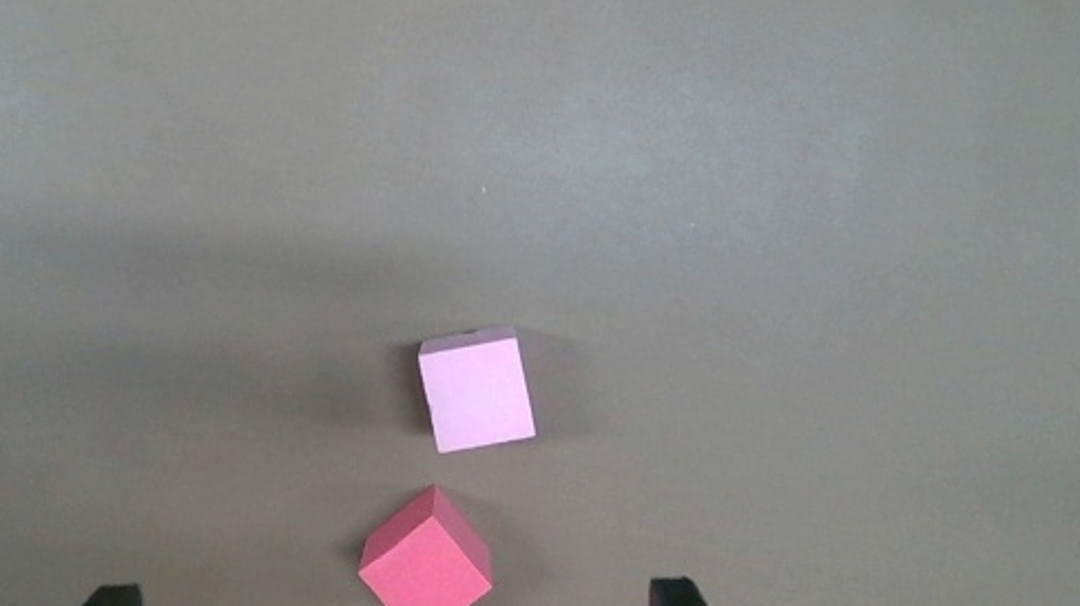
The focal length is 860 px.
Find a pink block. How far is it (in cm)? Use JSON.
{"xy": [474, 374], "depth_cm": 50.8}
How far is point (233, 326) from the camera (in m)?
0.567
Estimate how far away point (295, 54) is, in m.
0.549
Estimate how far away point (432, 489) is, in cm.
56.5
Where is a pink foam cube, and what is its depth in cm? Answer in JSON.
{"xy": [423, 565], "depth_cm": 51.7}
